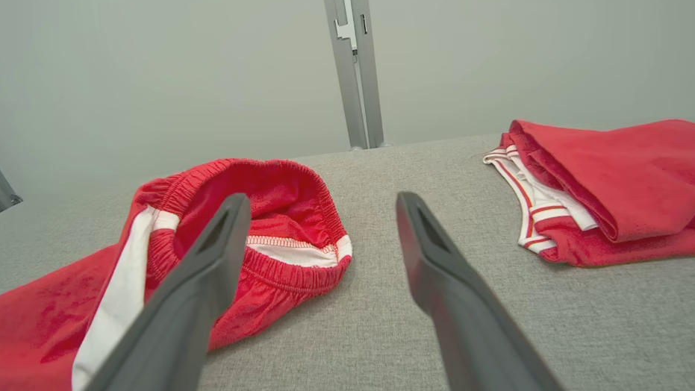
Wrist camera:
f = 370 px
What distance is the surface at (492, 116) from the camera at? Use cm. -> 75.0 cm from the camera.
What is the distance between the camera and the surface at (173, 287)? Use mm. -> 74 mm or so.
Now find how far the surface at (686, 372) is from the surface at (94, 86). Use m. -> 0.976 m or so.
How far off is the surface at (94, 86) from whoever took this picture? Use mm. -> It's about 752 mm away.
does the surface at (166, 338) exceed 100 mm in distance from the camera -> No
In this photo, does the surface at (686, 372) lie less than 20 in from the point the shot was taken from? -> Yes
